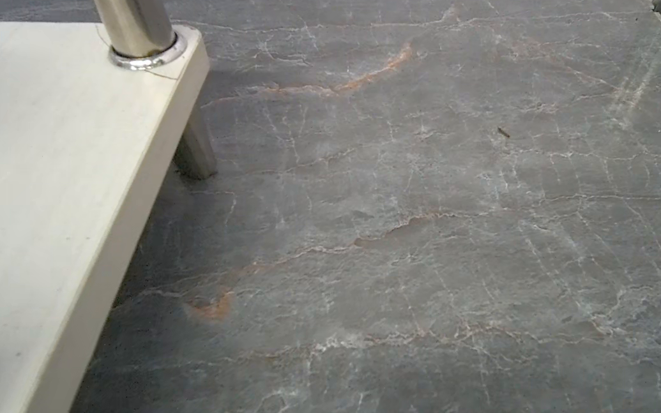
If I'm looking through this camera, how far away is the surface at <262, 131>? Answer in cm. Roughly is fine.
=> 27 cm
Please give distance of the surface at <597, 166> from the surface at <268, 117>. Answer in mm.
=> 201 mm
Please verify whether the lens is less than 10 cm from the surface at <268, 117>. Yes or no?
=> No
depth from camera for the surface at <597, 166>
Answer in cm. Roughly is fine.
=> 23 cm
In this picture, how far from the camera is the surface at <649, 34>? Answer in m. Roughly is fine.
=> 0.31 m
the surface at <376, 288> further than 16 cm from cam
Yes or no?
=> Yes
